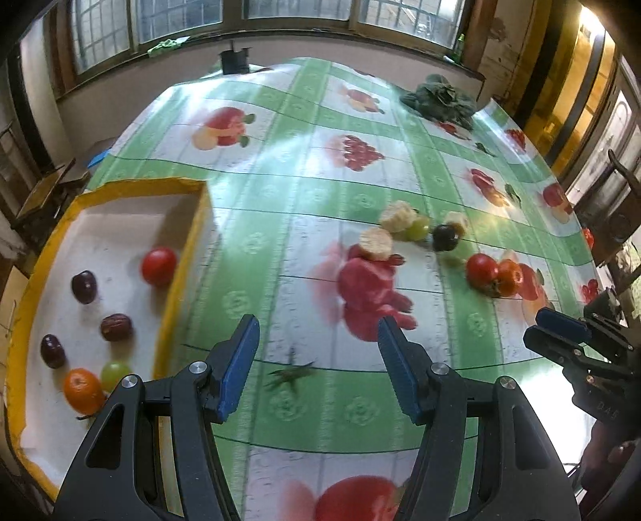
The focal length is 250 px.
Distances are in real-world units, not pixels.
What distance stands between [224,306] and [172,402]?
0.12 metres

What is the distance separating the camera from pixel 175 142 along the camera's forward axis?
257mm

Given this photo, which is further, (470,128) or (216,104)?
(470,128)

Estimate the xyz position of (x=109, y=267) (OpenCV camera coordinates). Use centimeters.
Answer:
(-19.7, 0.6, 17.2)

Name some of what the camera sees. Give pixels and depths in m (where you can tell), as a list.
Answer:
- date [116,327]: 0.135 m
- orange [83,391]
- stray green stem [291,375]: 0.152 m
- red tomato [158,265]: 0.157 m
- yellow-rimmed white tray [176,277]: 0.136 m
- green grape [115,373]

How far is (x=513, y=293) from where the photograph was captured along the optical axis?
0.19 m

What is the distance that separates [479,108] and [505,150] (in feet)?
3.65

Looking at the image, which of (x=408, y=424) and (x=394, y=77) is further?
(x=394, y=77)

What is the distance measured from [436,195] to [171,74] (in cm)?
146.8

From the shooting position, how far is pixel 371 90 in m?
0.44

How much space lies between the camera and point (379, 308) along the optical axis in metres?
0.18

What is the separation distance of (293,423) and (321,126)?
0.37 m

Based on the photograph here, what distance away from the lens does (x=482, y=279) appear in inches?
7.39

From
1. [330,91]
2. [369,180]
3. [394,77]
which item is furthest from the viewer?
[394,77]

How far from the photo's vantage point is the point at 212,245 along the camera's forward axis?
20.5 cm

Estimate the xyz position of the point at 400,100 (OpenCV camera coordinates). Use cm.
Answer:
(19.1, -37.3, 45.9)

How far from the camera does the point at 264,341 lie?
0.16m

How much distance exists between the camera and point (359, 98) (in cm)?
41.0
